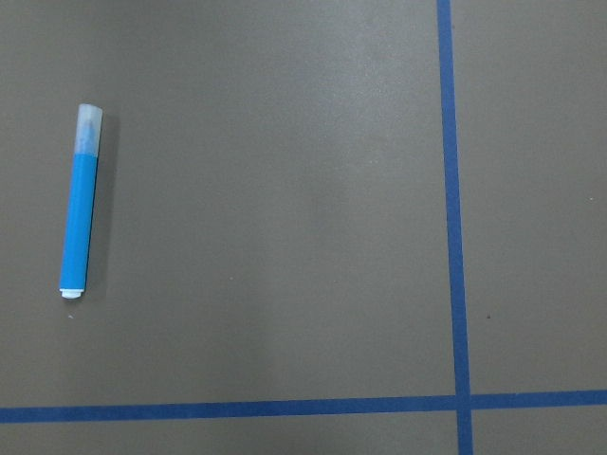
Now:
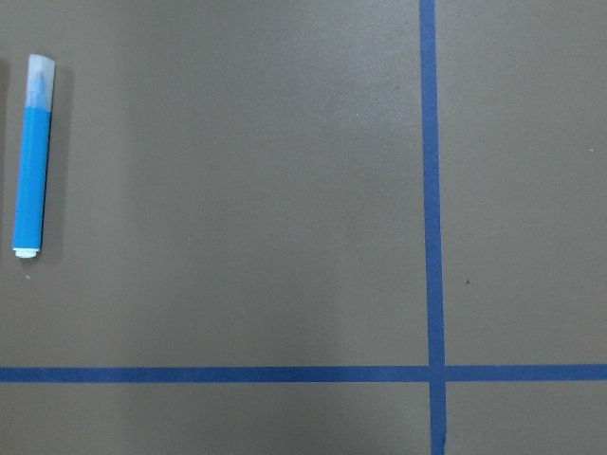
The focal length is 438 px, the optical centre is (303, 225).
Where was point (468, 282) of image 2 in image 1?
[488, 317]
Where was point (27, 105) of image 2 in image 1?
[77, 152]
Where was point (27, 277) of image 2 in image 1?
[71, 317]
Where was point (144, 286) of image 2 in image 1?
[187, 324]
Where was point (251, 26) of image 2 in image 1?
[288, 82]
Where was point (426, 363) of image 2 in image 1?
[453, 393]
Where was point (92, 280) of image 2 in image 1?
[136, 318]
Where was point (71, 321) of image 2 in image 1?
[115, 359]
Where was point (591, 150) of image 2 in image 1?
[591, 198]
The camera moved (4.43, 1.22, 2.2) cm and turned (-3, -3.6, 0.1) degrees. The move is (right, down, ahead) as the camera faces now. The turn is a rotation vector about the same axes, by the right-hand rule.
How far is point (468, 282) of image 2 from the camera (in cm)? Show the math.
Match in image 1: (488, 317)
Lens distortion: small
With the camera's turn undone = (488, 317) rotated by (3, 3.6, -0.1) degrees = (520, 295)
Parallax in x = 520 - 468 = 52 px
Pixels from centre = 520 - 303 = 217 px
Depth = (focal length * move right - pixels from centre * move ahead) / parallax = (438 * 4.43 - 217 * 2.2) / 52 = (1940.34 - 477.4) / 52 = 1462.94 / 52 = 28.1 cm
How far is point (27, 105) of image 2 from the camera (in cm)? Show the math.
Match in image 1: (77, 152)
Lens distortion: small
With the camera's turn undone = (77, 152) rotated by (3, 3.6, -0.1) degrees = (109, 131)
Parallax in x = 109 - 27 = 82 px
Pixels from centre = 109 - 303 = -194 px
Depth = (focal length * move right - pixels from centre * move ahead) / parallax = (438 * 4.43 - (-194) * 2.2) / 82 = (1940.34 - (-426.8)) / 82 = 2367.14 / 82 = 28.9 cm
